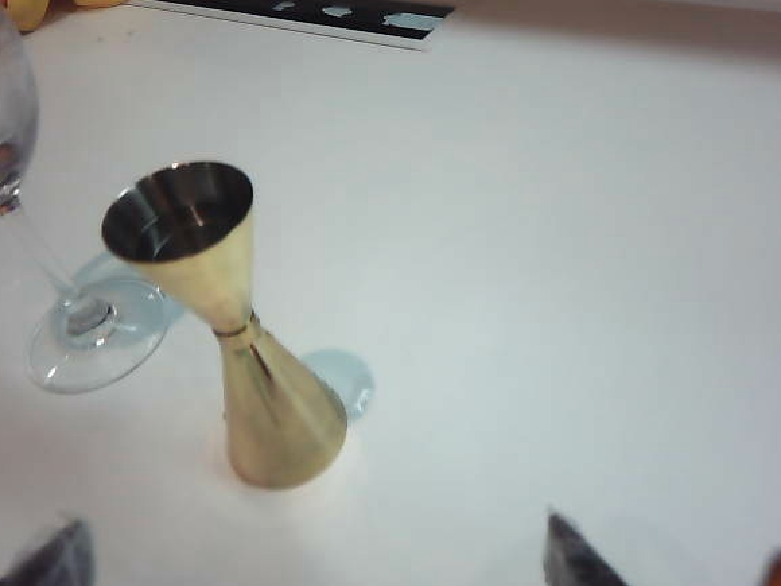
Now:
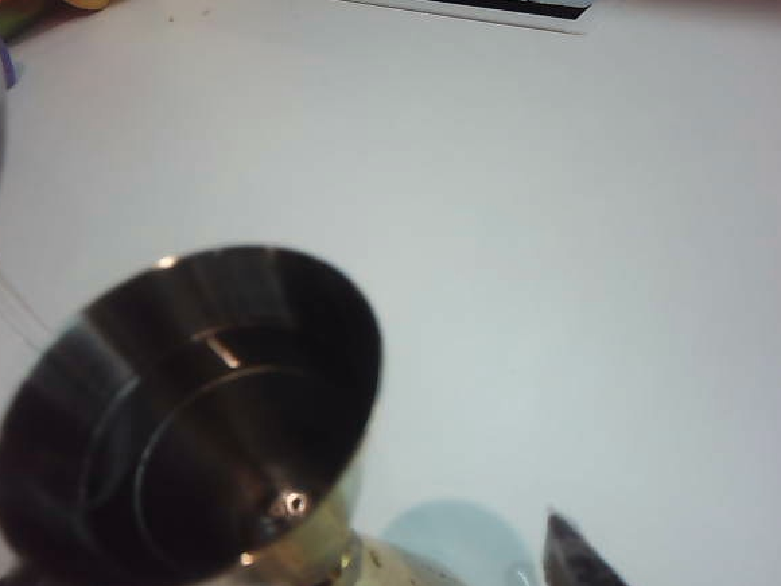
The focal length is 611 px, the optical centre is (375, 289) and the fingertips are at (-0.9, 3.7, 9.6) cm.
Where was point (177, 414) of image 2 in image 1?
[173, 234]
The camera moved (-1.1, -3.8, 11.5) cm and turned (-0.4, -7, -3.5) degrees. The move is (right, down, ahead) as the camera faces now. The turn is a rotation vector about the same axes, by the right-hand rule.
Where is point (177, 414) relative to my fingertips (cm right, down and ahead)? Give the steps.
In image 1: (173, 234)
Lens distortion: small
With the camera's turn undone = (173, 234) rotated by (0.4, 7, 3.5) degrees = (257, 222)
Shift in y = 222 - 414 = -192 px
Pixels from centre = 222 - 289 = -67 px
Depth = (focal length · move down - pixels from centre · move ahead) / shift = (611 · (-3.8) - (-67) · 11.5) / (-192) = (-2321.8 - (-770.5)) / (-192) = -1551.3 / (-192) = 8.1 cm
Right of the camera = (x - centre x) · depth / focal length = (177 - 375) · 8.1 / 611 = -2.6 cm
Down from the camera = (y - centre y) · depth / focal length = (414 - 289) · 8.1 / 611 = 1.7 cm
Offset = (right, down, depth) - fingertips = (-2.6, 1.7, 8.1) - (-0.9, 3.7, 9.6) = (-1.7, -2.0, -1.5) cm
Between the fingers? no
